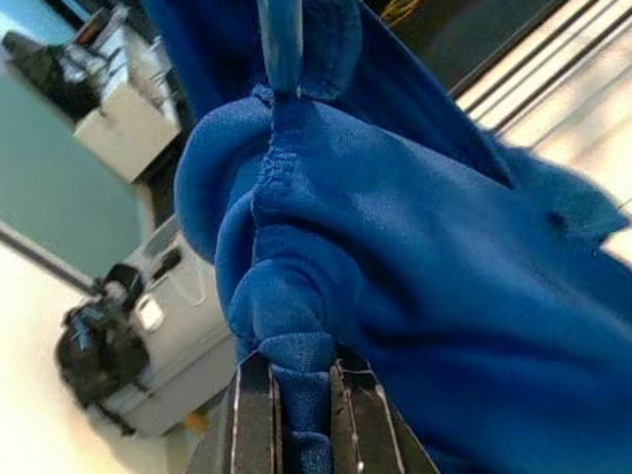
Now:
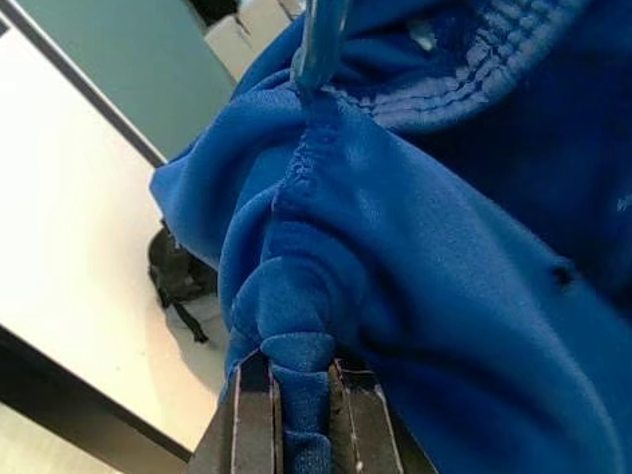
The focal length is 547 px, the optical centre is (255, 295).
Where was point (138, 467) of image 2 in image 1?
out of view
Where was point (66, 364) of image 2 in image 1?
out of view
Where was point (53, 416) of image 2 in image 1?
out of view
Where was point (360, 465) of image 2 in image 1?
on the gripper
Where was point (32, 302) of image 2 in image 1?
out of view
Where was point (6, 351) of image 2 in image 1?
out of view
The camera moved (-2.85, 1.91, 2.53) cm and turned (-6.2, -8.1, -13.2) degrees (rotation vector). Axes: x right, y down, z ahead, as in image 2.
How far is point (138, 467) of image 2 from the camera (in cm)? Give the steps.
Match in image 1: out of view, so can't triangulate
Depth by eye ≈ 111.5 cm
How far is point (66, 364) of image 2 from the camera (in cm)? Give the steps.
Match in image 1: out of view, so can't triangulate
Depth by eye ≈ 97.4 cm
